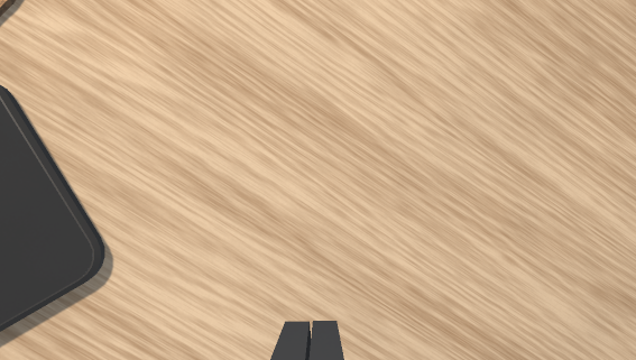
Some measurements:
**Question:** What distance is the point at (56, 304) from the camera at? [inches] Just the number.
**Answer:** 7.0

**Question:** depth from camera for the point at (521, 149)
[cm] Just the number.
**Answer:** 19.9

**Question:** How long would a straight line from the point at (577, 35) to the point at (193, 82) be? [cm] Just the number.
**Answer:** 14.1

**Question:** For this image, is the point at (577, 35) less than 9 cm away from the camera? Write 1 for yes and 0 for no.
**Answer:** 0

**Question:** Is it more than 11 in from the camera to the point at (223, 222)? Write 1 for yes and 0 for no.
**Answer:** 0

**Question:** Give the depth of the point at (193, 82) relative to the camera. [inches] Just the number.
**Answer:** 7.3

